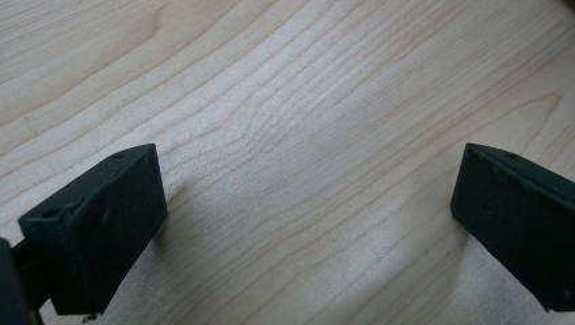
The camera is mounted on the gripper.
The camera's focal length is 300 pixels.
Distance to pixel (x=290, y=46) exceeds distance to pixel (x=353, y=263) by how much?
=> Estimated 32mm.
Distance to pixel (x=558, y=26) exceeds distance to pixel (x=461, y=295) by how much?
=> Estimated 41mm.
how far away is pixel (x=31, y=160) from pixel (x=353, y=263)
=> Around 114mm.
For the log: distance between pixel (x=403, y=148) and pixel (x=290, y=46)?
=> My estimate is 61mm.
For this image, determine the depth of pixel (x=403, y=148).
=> 104mm or so.
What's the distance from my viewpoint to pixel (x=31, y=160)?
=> I'd estimate 101mm.
